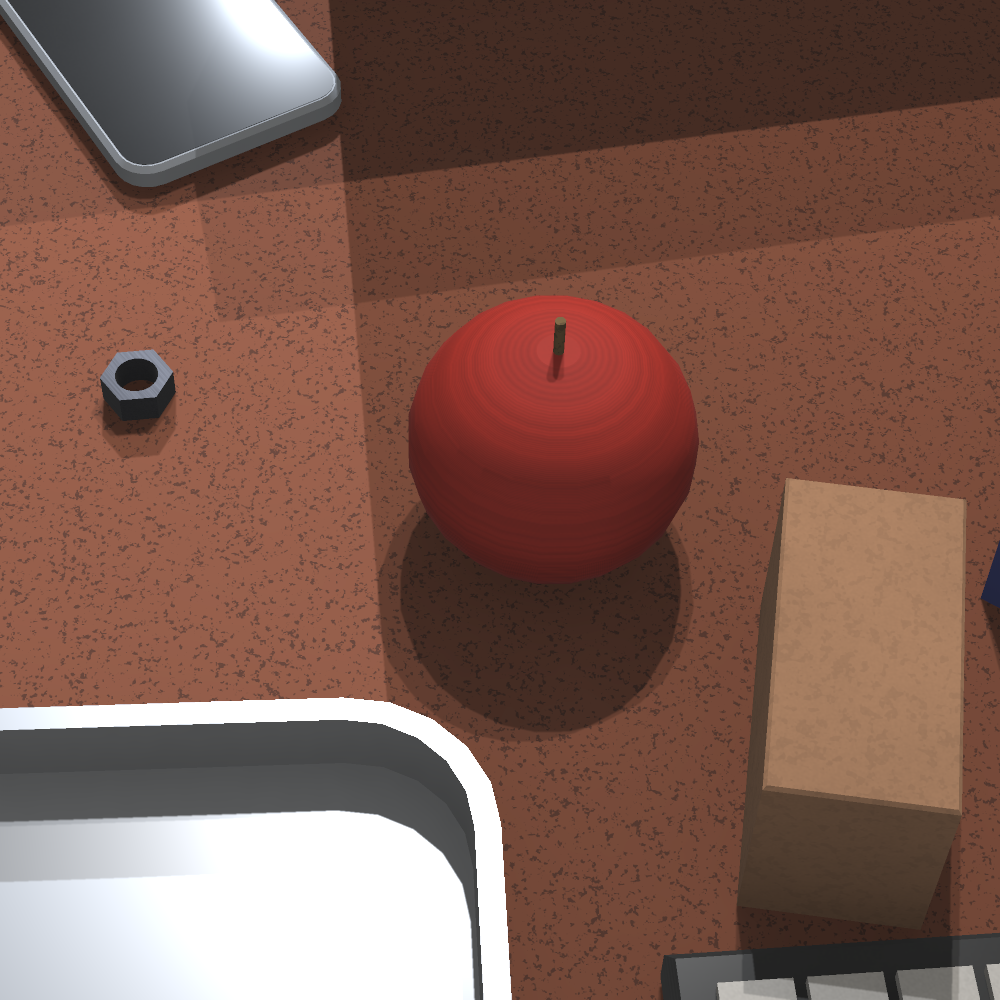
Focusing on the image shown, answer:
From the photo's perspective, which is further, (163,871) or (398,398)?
(398,398)

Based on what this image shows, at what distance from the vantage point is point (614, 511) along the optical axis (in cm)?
52.4

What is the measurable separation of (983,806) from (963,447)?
105 mm

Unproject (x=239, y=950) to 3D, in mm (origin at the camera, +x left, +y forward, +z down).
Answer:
(56, 499, 97)

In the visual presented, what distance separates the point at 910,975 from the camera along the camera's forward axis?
484 millimetres

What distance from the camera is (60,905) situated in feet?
1.656

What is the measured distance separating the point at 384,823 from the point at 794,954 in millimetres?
96

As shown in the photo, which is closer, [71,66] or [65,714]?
[65,714]

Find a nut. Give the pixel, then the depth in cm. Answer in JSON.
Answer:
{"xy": [135, 371], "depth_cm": 59.7}

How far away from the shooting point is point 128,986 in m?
0.494

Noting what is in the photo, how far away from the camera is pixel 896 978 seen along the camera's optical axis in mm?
486

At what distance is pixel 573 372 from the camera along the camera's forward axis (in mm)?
522

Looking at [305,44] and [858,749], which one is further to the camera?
[305,44]

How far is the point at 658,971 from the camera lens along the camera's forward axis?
0.502m

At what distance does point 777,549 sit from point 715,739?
0.050 meters

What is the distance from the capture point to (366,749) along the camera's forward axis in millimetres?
523

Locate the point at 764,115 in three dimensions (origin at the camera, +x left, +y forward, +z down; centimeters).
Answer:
(-7.6, 66.6, -11.0)

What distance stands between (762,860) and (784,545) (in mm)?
69
